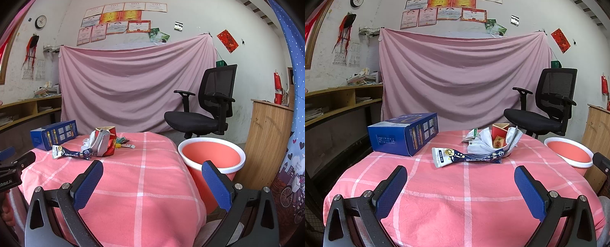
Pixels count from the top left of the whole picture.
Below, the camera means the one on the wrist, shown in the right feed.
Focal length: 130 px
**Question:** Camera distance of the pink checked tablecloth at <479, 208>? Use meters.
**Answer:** 0.147 meters

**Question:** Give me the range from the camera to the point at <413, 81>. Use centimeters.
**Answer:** 108.9 centimeters

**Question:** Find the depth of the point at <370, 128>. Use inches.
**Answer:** 11.2 inches

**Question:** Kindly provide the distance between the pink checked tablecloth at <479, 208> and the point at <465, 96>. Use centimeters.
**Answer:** 110.3 centimeters

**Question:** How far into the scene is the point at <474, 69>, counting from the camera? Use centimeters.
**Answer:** 113.6 centimeters

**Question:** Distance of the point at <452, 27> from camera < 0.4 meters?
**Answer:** no

